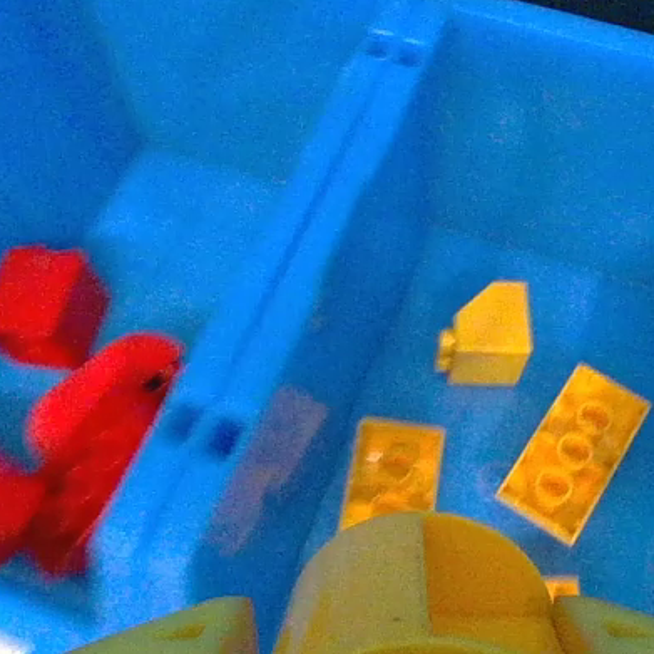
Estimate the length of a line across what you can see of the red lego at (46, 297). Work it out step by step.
Actual size ~ 4.8 cm
Edge pixels: (20, 359), (66, 252)
Size in pixels = sqrt((66 - 20)**2 + (359 - 252)**2) = 116 px
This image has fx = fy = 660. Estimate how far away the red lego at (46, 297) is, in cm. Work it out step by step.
Depth = focal length * actual size / size in pixels = 660 * 4.8 / 116 = 27.3 cm
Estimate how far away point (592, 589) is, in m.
0.242
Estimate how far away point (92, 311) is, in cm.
27.6
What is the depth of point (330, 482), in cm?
25.7
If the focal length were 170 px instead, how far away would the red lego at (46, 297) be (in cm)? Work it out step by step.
Depth = focal length * actual size / size in pixels = 170 * 4.8 / 116 = 7.0 cm
